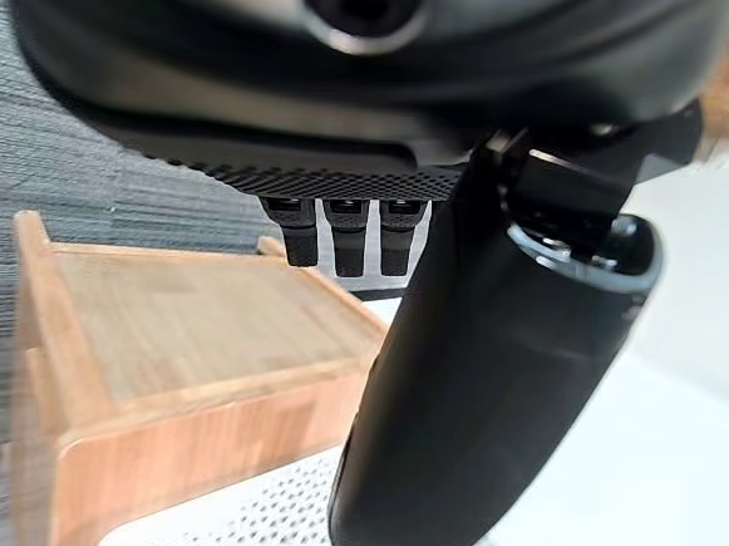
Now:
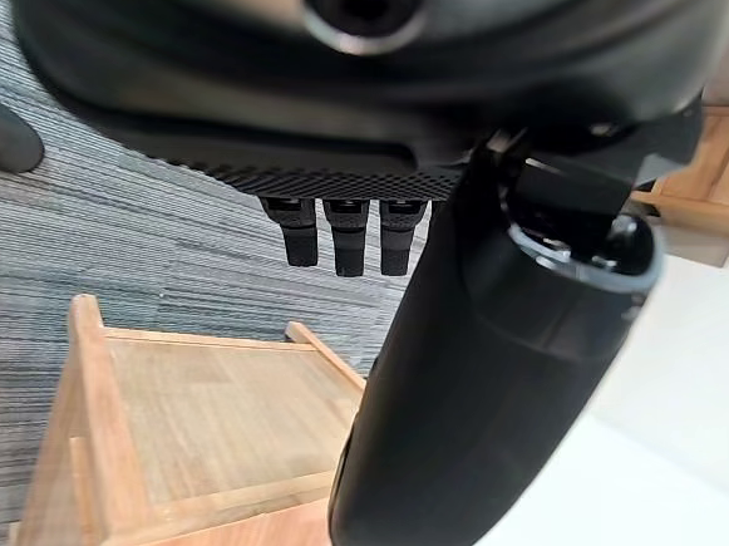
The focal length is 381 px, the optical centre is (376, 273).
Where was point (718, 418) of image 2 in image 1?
[682, 310]
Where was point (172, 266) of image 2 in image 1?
[119, 177]
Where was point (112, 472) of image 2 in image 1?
[69, 375]
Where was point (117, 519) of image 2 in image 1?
[76, 414]
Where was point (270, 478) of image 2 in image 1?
[241, 374]
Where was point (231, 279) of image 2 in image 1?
[188, 190]
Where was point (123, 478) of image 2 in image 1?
[82, 380]
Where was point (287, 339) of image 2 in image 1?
[258, 253]
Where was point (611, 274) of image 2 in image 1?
on the gripper
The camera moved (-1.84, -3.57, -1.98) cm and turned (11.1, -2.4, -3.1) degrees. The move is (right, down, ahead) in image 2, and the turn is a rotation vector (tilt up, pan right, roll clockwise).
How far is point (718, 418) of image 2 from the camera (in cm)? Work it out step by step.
In image 1: (682, 310)
Lens distortion: small
With the camera's turn undone = (682, 310) rotated by (-11.1, 2.4, 3.1) degrees = (719, 408)
Parallax in y = 408 - 418 = -10 px
Pixels from centre = 408 - 273 = 135 px
Depth = (focal length * move down - pixels from centre * move ahead) / parallax = (381 * (-3.57) - 135 * (-1.98)) / (-10) = (-1360.17 - (-267.3)) / (-10) = -1092.87 / (-10) = 109.3 cm
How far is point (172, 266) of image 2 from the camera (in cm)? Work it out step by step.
In image 1: (119, 177)
Lens distortion: small
With the camera's turn undone = (119, 177) rotated by (-11.1, 2.4, 3.1) degrees = (152, 242)
Parallax in y = 242 - 266 = -24 px
Pixels from centre = 242 - 273 = -31 px
Depth = (focal length * move down - pixels from centre * move ahead) / parallax = (381 * (-3.57) - (-31) * (-1.98)) / (-24) = (-1360.17 - 61.38) / (-24) = -1421.55 / (-24) = 59.2 cm
